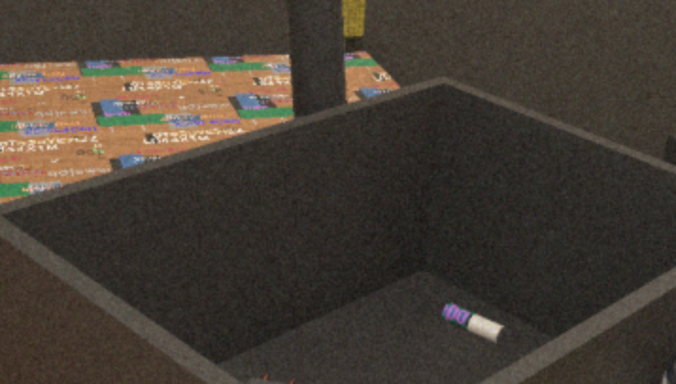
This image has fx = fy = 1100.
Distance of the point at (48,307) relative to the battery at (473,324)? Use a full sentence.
A straight line from the battery at (473,324) to the point at (48,307) would be 0.366 m long.
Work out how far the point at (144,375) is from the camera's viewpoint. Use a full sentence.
The z-distance from the camera to the point at (144,375) is 0.526 m.
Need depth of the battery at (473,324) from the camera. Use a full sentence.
Relative to the camera, the battery at (473,324) sits at a depth of 0.839 m.
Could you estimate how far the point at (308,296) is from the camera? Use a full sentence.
Along the camera's viewing axis, the point at (308,296) is 0.836 m out.
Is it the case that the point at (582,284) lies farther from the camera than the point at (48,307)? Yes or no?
yes
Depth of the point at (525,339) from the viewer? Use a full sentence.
Looking through the camera, the point at (525,339) is about 0.843 m away.
